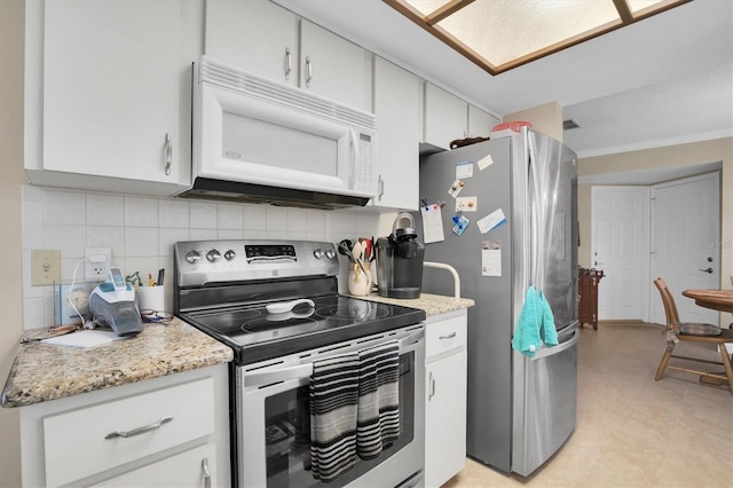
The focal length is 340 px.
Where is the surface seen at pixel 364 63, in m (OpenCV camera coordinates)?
(-0.01, -0.93, 1.76)

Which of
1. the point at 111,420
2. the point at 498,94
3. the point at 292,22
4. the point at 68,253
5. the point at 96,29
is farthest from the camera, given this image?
the point at 498,94

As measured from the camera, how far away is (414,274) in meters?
1.85

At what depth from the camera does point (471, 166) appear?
76.4 inches

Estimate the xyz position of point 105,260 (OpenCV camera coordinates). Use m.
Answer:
(-0.96, 0.06, 1.27)

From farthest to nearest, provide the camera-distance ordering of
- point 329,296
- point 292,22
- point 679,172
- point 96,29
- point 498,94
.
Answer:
1. point 679,172
2. point 498,94
3. point 329,296
4. point 292,22
5. point 96,29

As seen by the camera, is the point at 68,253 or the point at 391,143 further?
the point at 391,143

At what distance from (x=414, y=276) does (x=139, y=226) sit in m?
1.28

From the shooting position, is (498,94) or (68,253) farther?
(498,94)

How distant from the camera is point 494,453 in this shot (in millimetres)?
1853

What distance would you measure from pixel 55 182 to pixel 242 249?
66 centimetres

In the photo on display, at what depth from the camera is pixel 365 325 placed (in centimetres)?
124

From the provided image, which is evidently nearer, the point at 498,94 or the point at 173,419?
the point at 173,419

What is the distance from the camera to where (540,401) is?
1830 mm

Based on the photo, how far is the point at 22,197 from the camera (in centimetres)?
114

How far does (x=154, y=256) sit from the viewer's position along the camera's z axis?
1.38 metres

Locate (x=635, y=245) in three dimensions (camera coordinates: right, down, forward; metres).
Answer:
(4.15, 0.03, 5.29)

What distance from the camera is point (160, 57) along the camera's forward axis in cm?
113

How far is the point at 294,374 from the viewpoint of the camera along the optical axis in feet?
3.41

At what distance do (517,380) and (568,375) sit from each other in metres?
0.53

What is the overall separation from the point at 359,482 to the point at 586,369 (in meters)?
3.08

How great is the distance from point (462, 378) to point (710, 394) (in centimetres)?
263

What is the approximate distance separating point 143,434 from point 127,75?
103 cm
